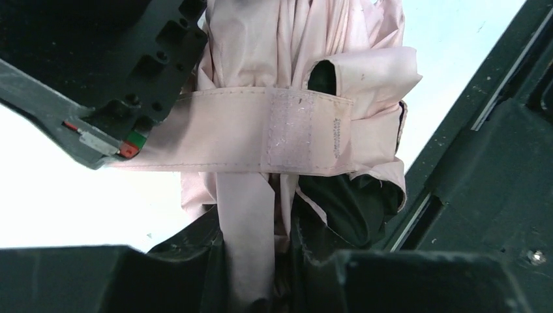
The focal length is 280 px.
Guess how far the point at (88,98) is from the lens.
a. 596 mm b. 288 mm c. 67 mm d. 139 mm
c.
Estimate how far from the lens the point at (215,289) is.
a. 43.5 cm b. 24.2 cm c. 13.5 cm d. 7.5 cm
d.
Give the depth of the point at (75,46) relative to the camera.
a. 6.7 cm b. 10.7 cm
a.
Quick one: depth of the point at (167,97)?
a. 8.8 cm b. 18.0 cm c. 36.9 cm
a.
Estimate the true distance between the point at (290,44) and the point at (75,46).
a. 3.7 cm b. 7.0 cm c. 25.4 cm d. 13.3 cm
b.
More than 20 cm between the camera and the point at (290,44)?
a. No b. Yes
a.
